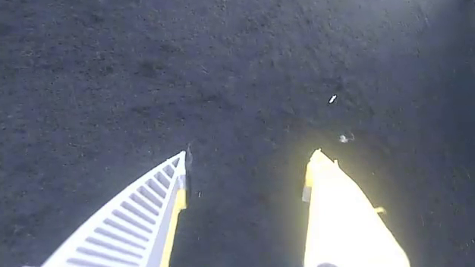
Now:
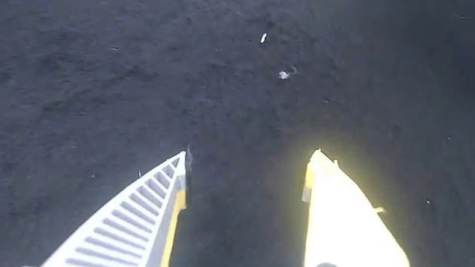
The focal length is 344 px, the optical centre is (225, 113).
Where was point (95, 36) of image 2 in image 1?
[191, 56]
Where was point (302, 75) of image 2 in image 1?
[357, 142]
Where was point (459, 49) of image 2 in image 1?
out of view
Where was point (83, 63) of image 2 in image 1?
[175, 77]
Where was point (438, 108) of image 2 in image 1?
[469, 209]
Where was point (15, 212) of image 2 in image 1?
[85, 198]
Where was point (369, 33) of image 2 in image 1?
[423, 120]
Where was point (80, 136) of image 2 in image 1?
[156, 143]
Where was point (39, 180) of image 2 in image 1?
[112, 175]
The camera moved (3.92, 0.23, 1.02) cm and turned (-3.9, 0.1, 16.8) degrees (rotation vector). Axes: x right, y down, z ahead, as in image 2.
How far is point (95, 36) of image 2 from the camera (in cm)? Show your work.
Same point in image 1: (191, 56)
Lens distortion: small
Corrected for the turn = (191, 56) rotated by (3.9, -0.1, -16.8) degrees = (171, 45)
Shift in x = 171 - 95 = 76 px
Pixels from centre = 171 - 225 = -54 px
Depth = (focal length * move right - pixels from centre * move ahead) / shift = (344 * 3.92 - (-54) * 1.02) / 76 = (1348.48 - (-55.08)) / 76 = 1403.56 / 76 = 18.5 cm
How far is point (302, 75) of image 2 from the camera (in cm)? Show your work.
Same point in image 1: (357, 142)
Lens distortion: small
Corrected for the turn = (357, 142) rotated by (3.9, -0.1, -16.8) degrees = (356, 80)
Shift in x = 356 - 302 = 54 px
Pixels from centre = 356 - 225 = 131 px
Depth = (focal length * move right - pixels from centre * move ahead) / shift = (344 * 3.92 - 131 * 1.02) / 54 = (1348.48 - 133.62) / 54 = 1214.86 / 54 = 22.5 cm
